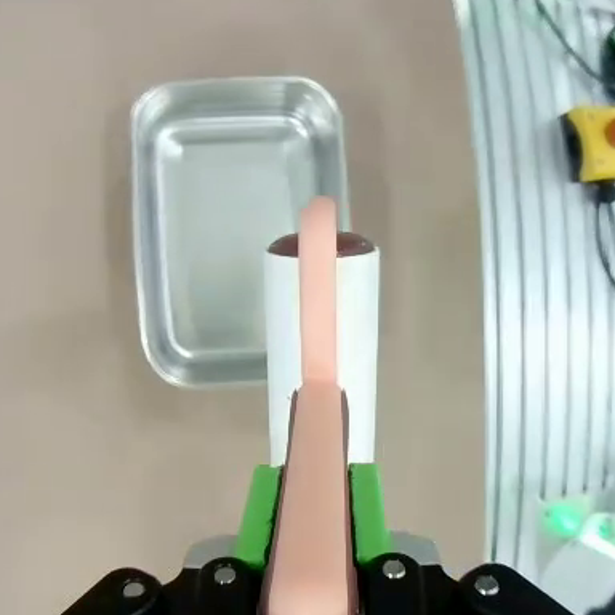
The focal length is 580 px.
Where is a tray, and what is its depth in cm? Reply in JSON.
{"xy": [234, 152], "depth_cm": 37.3}
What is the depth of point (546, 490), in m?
0.616
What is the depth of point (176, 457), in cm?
39.6
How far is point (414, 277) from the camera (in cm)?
41.3
